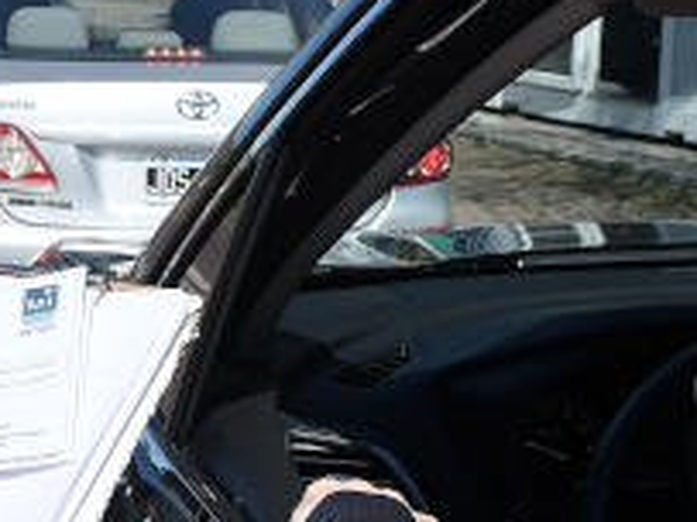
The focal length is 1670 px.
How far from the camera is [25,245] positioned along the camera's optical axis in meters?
6.13

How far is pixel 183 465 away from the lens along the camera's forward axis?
189 cm

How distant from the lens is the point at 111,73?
641 centimetres

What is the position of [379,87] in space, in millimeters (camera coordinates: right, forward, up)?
(28, 1789, 180)

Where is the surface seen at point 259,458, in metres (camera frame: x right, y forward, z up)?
(-0.10, 1.84, -0.22)

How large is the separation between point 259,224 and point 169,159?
434 centimetres

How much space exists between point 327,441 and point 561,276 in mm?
1084

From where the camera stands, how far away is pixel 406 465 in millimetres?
2076

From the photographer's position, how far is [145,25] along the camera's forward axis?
7433 mm

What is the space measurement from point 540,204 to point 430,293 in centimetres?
687

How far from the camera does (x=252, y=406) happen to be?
1956 mm

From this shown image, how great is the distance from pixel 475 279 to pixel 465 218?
6.20 meters

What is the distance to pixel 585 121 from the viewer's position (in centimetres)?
1347

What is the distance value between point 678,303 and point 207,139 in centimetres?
383

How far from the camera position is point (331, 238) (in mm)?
1957

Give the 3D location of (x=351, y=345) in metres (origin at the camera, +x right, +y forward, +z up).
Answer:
(0.00, 2.34, -0.12)

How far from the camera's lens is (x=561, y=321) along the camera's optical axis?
7.91 feet
